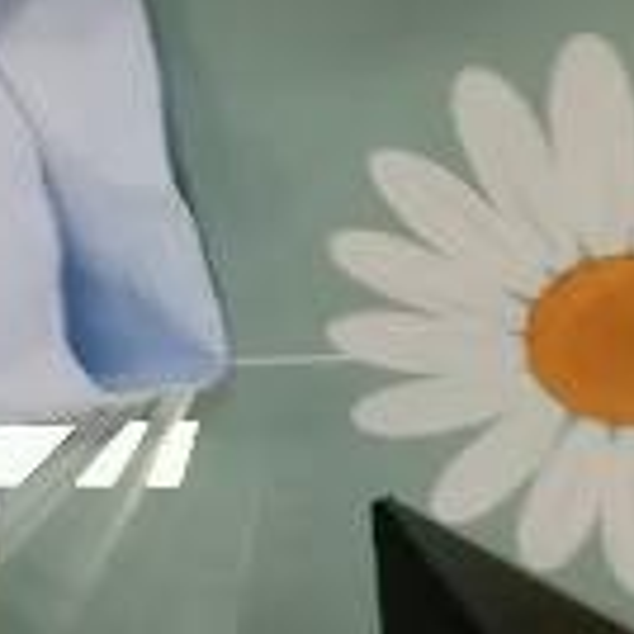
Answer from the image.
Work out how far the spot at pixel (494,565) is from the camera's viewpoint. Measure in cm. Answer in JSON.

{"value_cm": 17.0}

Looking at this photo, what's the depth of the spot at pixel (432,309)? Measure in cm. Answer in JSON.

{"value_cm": 23.0}

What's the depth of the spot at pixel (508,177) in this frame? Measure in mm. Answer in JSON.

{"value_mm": 211}

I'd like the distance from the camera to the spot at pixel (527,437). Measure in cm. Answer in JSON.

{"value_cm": 23.7}

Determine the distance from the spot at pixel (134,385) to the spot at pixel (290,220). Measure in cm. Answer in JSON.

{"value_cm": 6.5}

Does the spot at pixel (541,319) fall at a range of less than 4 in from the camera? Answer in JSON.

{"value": false}

